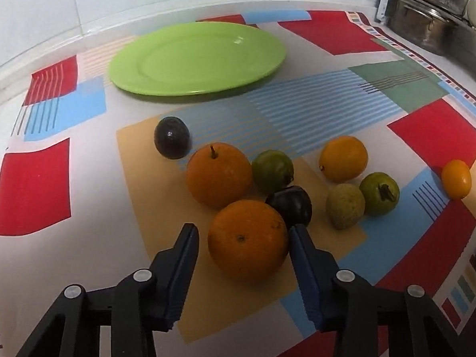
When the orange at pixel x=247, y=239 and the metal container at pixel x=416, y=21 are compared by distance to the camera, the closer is the orange.
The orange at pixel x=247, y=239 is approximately 4 centimeters in width.
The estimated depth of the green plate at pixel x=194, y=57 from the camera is 28 centimeters.
